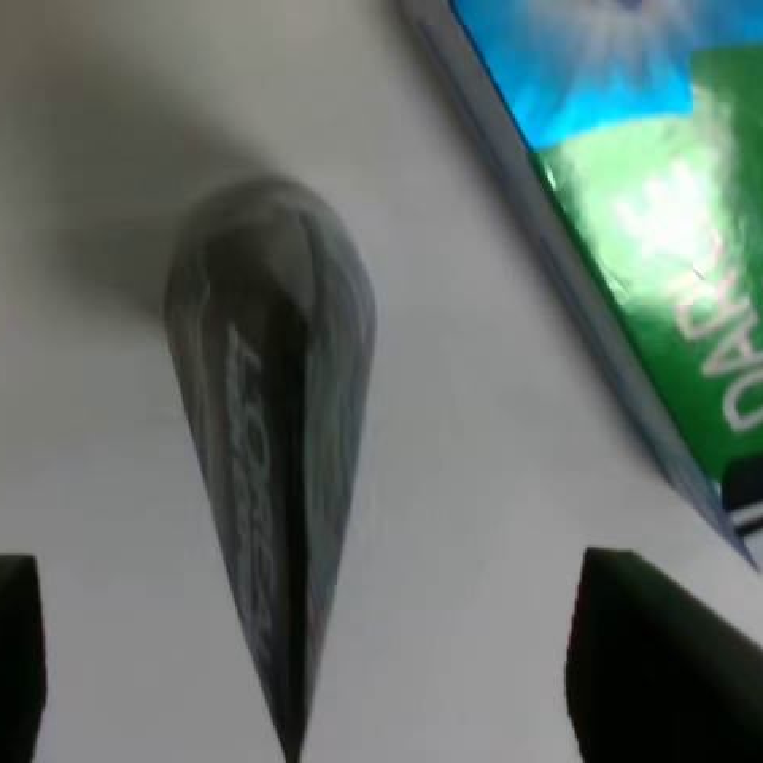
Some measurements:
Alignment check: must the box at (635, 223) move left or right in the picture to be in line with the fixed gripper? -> left
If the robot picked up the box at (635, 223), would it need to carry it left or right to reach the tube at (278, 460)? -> left
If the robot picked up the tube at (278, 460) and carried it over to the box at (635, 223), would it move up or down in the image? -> up
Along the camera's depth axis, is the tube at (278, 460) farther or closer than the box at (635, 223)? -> closer
